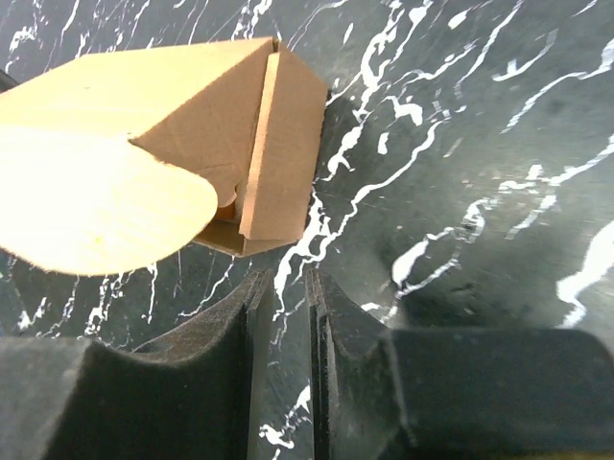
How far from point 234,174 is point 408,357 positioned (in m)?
0.15

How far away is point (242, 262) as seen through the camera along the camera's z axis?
0.25 m

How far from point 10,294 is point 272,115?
0.44m

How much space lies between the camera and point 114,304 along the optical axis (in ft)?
1.07

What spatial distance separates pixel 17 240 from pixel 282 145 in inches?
4.59

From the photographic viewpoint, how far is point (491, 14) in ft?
0.57

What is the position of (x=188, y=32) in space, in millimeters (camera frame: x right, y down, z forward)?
(-90, -152, 283)

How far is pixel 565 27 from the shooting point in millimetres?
160

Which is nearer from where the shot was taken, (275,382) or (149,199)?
(149,199)

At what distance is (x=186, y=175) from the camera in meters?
0.12

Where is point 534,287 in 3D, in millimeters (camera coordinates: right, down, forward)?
(99, 24, 164)

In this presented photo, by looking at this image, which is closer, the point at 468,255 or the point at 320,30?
the point at 468,255

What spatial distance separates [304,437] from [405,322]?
97mm

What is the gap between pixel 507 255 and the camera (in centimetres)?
16.9

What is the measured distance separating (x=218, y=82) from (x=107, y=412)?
5.66 inches

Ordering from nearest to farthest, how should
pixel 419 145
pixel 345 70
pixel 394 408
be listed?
pixel 394 408
pixel 419 145
pixel 345 70

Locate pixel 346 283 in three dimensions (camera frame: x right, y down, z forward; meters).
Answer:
(0.022, 0.028, 0.210)

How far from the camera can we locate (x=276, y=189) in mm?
193

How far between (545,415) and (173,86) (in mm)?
169

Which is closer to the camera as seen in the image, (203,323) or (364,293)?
(203,323)

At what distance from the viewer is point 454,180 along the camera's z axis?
182mm

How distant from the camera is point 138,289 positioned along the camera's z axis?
30.8 cm

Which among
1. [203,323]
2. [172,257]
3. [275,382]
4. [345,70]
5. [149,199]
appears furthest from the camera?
[172,257]
